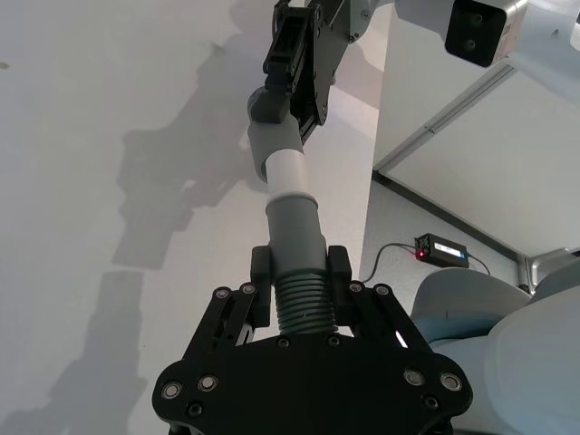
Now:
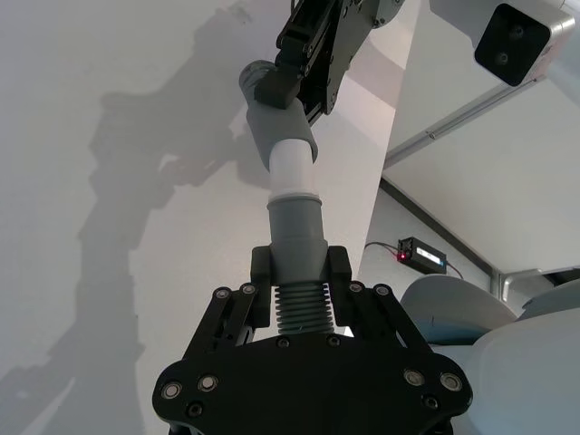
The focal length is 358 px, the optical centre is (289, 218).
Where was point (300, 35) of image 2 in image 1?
moved
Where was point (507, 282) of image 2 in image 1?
[534, 265]
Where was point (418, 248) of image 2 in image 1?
[435, 244]
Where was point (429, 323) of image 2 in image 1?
[444, 318]
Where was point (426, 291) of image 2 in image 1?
[439, 285]
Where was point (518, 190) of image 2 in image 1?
[529, 171]
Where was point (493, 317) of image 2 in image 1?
[509, 304]
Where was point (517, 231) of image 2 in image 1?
[536, 212]
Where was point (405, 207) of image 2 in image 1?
[417, 205]
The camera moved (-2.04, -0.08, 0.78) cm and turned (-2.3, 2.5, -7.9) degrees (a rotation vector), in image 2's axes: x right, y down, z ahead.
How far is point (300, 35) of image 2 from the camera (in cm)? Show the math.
Same point in image 1: it moved, so can't triangulate
Depth by eye: about 18.7 cm
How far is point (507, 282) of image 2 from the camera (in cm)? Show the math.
Same point in image 1: (534, 265)
Lens distortion: small
Corrected for the turn = (534, 265) rotated by (2.3, -2.5, 7.9) degrees = (503, 280)
Disparity in x = 503 - 507 = -4 px, too small to triangulate
Depth by eye: about 250.3 cm
